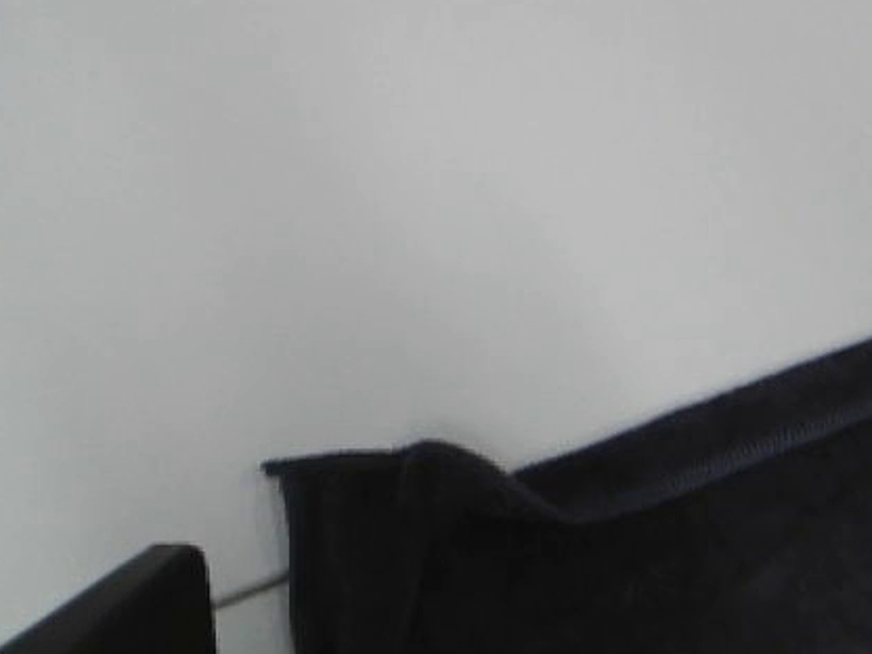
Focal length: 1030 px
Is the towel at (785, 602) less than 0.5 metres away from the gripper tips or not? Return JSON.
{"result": true}
